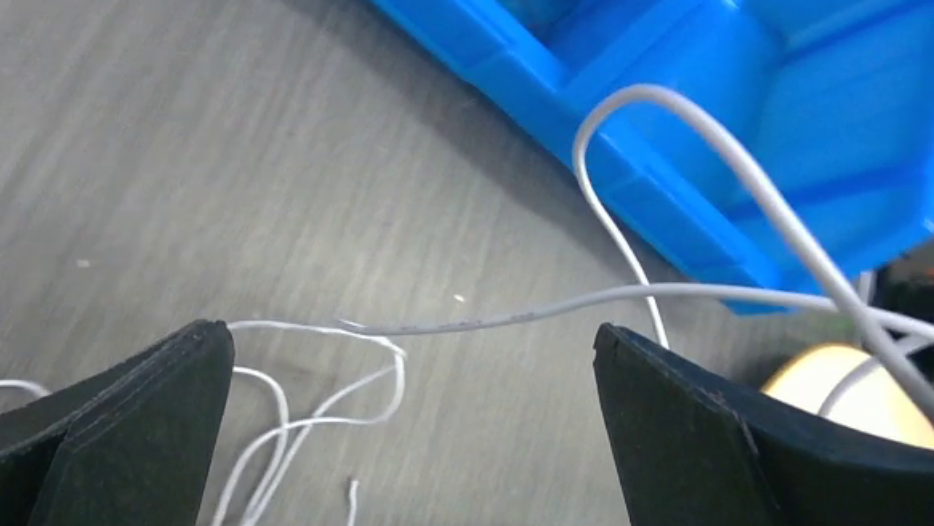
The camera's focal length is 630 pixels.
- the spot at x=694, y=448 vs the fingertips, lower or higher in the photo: Lower
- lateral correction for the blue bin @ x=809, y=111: Right
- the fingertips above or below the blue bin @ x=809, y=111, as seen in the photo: Below
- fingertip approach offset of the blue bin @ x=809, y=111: 0.22 m
